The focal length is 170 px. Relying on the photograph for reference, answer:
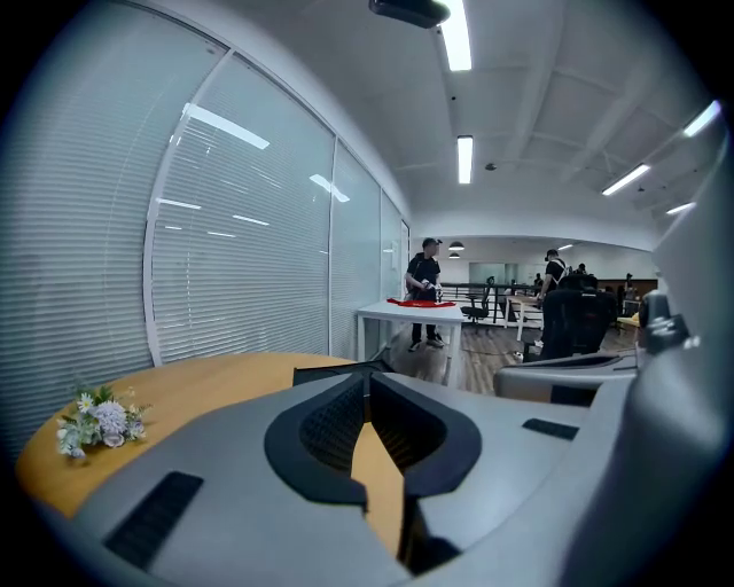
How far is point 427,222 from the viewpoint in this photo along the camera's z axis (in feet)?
13.263

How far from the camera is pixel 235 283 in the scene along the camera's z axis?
0.699 m

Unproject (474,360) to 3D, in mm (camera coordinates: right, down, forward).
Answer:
(1438, 912, 1944)

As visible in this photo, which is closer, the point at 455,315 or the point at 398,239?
the point at 455,315

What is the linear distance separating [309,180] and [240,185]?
1.706ft

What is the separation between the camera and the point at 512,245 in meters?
4.084

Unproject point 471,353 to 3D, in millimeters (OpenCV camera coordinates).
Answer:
(1537, 897, 2150)

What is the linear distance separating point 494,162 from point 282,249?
427.0 centimetres

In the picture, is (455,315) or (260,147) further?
(455,315)

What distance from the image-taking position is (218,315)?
2.057ft

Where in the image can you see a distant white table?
(414, 310)

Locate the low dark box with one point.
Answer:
(327, 374)

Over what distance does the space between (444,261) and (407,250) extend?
2.112 meters

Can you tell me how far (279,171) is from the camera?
0.836 meters

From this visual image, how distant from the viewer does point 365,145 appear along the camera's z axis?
1.767m

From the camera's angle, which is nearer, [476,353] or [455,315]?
[455,315]

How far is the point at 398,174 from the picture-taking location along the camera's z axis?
301.6 centimetres

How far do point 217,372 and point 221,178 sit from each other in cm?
80.1

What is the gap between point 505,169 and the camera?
2.646 metres
